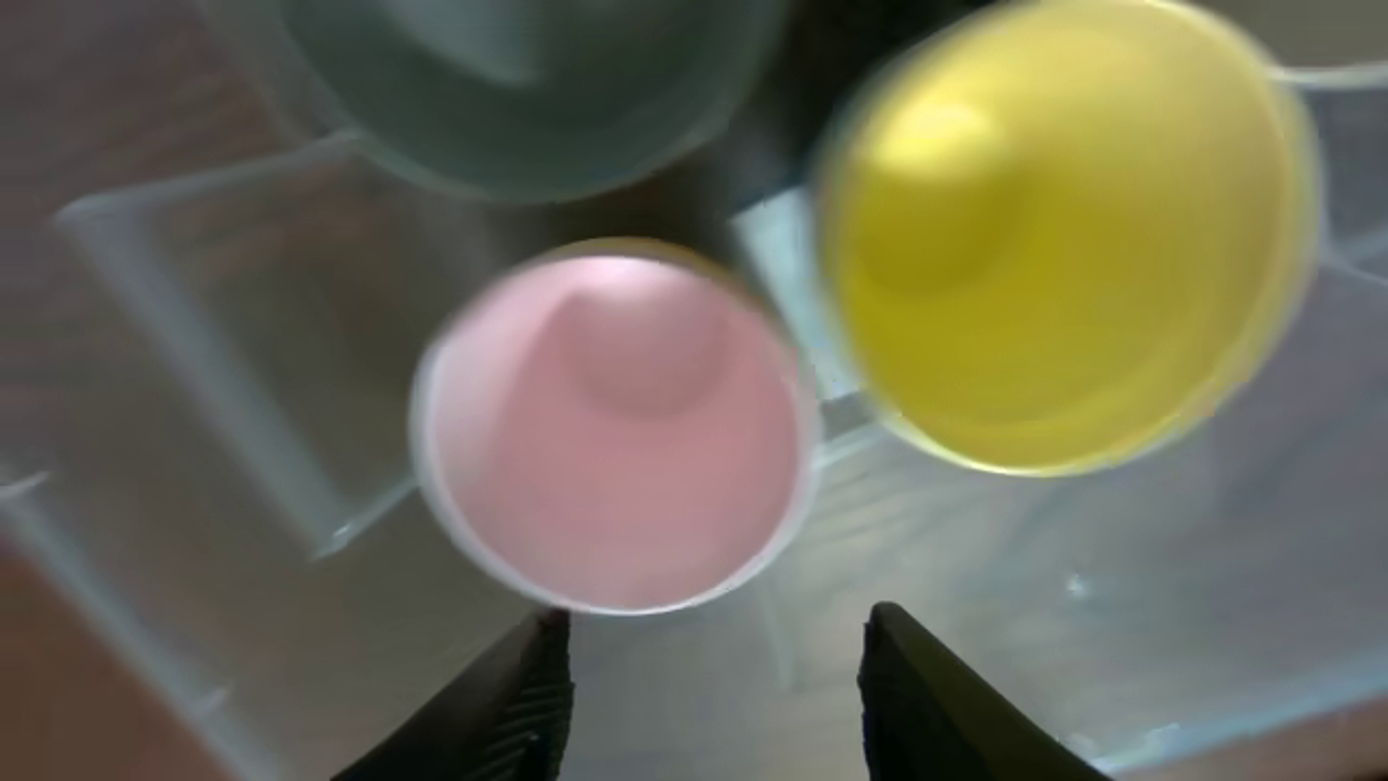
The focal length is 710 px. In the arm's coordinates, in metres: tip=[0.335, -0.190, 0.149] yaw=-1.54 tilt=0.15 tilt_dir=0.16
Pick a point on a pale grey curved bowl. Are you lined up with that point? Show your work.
Pale grey curved bowl: at (528, 100)
Where the gripper would land: (704, 368)
Offset right in the picture ~ -0.051 m
Offset up in the picture ~ 0.080 m
Picture right, in the arm's axes = (cos(yaw), sin(yaw)) = (cos(-1.54), sin(-1.54)) = (0.031, -1.000)
Picture up, in the arm's axes = (-sin(yaw), cos(yaw)) = (1.000, 0.031)
Move = offset right * picture right + offset up * picture up = -0.051 * (0.031, -1.000) + 0.080 * (1.000, 0.031) = (0.078, 0.053) m
Target = tip + move = (0.335, -0.190) + (0.078, 0.053) = (0.413, -0.137) m
Length of the move = sqrt(0.078**2 + 0.053**2) = 0.094 m
Lined up (within 0.02 m)? 0.094 >= 0.02, so no
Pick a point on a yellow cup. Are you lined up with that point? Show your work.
Yellow cup: at (1068, 205)
Where the gripper would land: (704, 368)
Offset right in the picture ~ 0.087 m
Offset up in the picture ~ 0.054 m
Picture right, in the arm's axes = (cos(yaw), sin(yaw)) = (cos(-1.54), sin(-1.54)) = (0.031, -1.000)
Picture up, in the arm's axes = (-sin(yaw), cos(yaw)) = (1.000, 0.031)
Move = offset right * picture right + offset up * picture up = 0.087 * (0.031, -1.000) + 0.054 * (1.000, 0.031) = (0.057, -0.085) m
Target = tip + move = (0.335, -0.190) + (0.057, -0.085) = (0.392, -0.275) m
Length of the move = sqrt(0.057**2 + (-0.085)**2) = 0.102 m
Lined up (within 0.02 m)? 0.102 >= 0.02, so no
